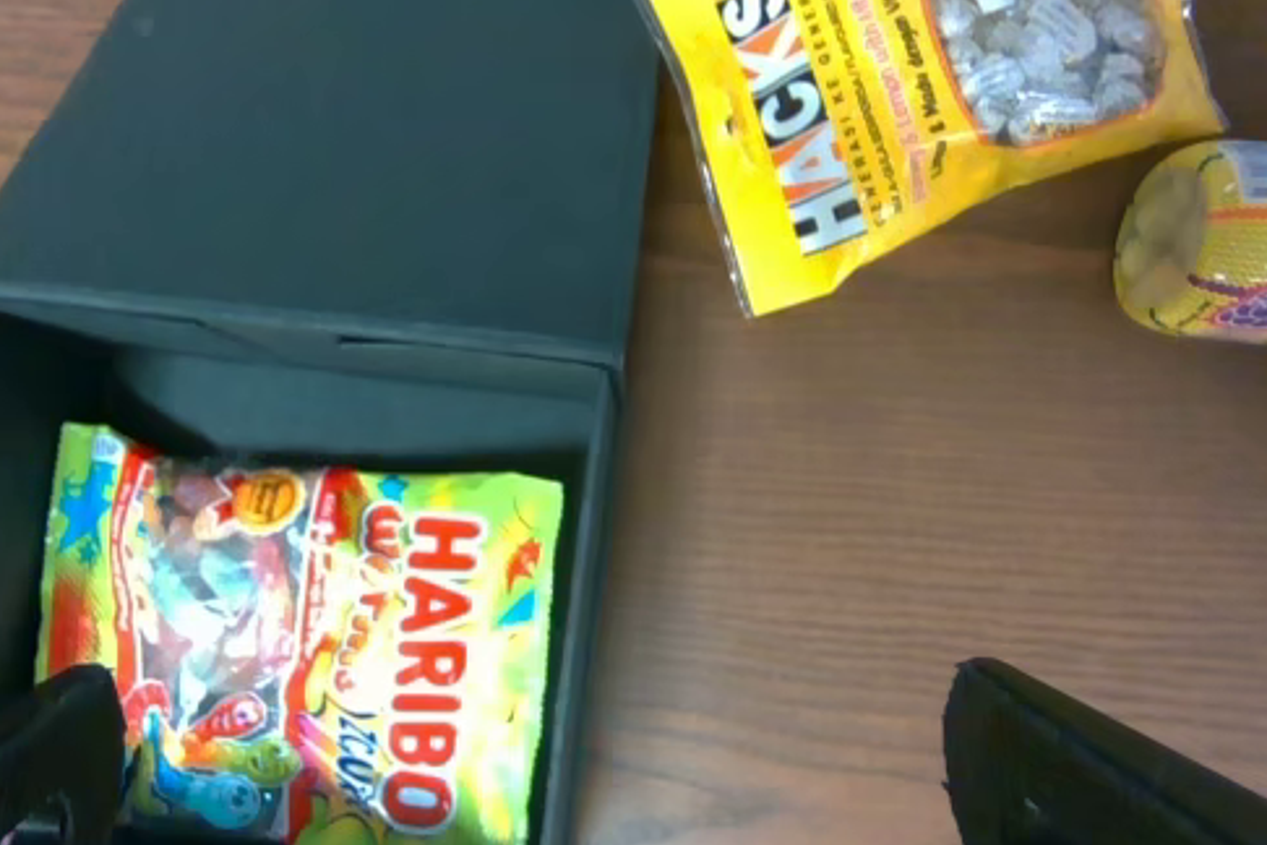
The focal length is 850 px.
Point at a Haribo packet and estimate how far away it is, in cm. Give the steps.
Pixel: (306, 608)
Endpoints: (270, 837), (313, 469)
Apparent size = √((313 - 270)² + (837 - 469)²) = 371 px
True size ≈ 12.6 cm
Distance = focal length · true size / apparent size = 850 · 12.6 / 371 = 28.9 cm
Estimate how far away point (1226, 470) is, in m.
0.27
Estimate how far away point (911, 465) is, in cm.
28.5
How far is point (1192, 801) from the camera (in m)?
0.06
